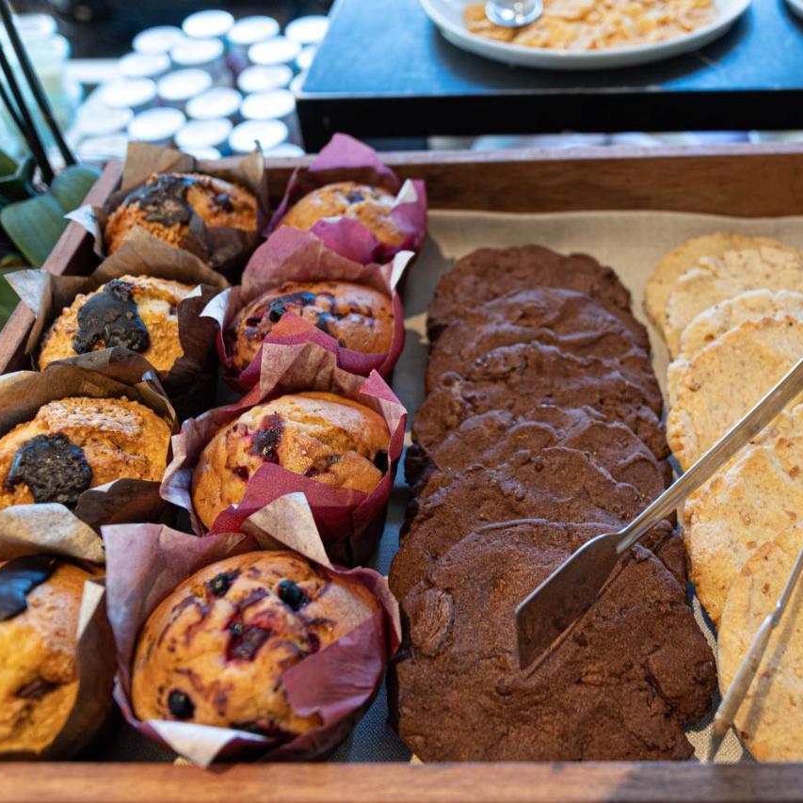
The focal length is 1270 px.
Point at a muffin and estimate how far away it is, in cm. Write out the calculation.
Position in the image: (242, 642)
Edge pixels: (134, 704), (353, 581)
Size in pixels = sqrt((353 - 134)**2 + (704 - 581)**2) = 251 px
Real size ~ 7.7 cm
Depth = focal length * real size / size in pixels = 1270 * 7.7 / 251 = 39.0 cm
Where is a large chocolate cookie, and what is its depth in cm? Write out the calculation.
Position in the image: (572, 682)
Edge pixels: (410, 649), (714, 675)
Size in pixels = sqrt((714 - 410)**2 + (675 - 649)**2) = 305 px
Real size ~ 10.2 cm
Depth = focal length * real size / size in pixels = 1270 * 10.2 / 305 = 42.5 cm
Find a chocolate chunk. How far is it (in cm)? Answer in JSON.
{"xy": [4, 591], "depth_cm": 39.7}
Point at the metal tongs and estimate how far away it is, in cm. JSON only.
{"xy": [612, 546], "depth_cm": 43.2}
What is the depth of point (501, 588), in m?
0.44
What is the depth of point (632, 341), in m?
0.56
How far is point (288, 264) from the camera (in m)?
0.52
